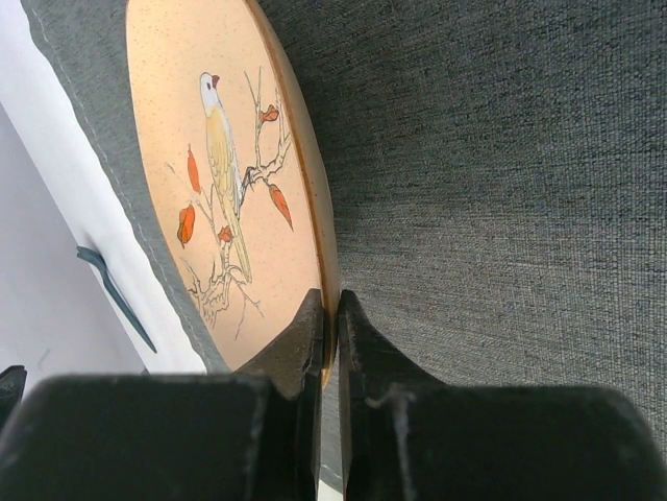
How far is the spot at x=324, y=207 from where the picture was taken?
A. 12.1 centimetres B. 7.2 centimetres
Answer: A
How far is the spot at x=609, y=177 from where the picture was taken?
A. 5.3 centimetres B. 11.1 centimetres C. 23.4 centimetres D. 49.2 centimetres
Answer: B
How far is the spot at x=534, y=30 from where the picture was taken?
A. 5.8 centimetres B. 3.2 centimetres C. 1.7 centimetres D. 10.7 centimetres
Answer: D
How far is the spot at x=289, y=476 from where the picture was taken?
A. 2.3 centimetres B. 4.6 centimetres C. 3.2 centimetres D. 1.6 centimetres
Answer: B
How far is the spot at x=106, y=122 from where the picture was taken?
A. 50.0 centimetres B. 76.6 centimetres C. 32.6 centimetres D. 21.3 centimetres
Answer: C
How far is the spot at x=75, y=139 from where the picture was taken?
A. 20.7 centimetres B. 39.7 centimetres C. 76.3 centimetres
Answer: B
